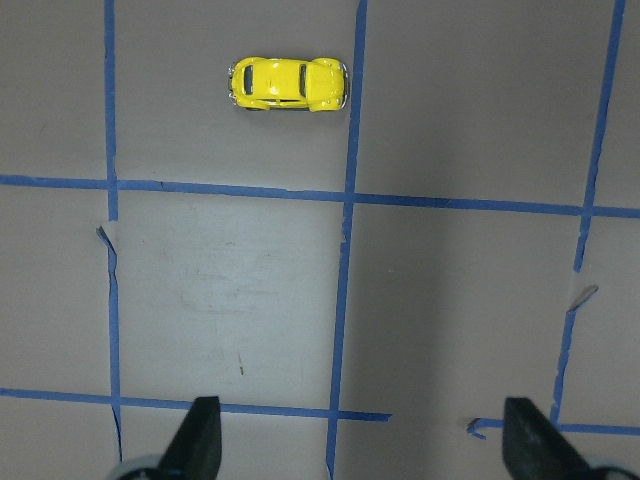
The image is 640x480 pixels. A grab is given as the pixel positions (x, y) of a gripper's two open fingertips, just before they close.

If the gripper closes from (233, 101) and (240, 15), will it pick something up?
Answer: No

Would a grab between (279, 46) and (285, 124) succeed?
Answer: Yes

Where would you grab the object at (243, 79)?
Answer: [[289, 52], [289, 119]]

